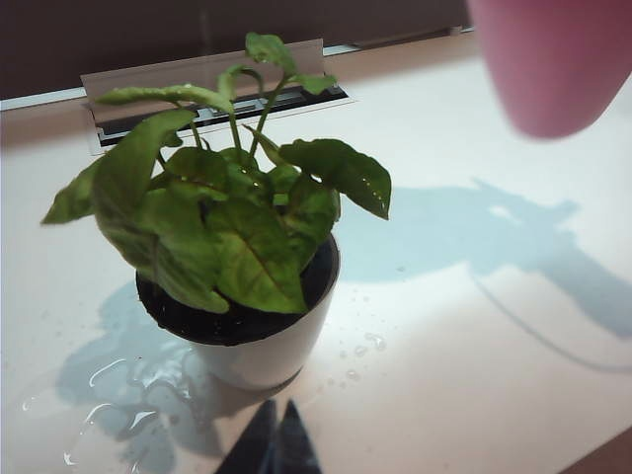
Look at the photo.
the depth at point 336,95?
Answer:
73.6 cm.
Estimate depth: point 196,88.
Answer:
25.2 cm.
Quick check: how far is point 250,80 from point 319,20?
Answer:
15.8 cm.
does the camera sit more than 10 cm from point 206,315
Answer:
Yes.
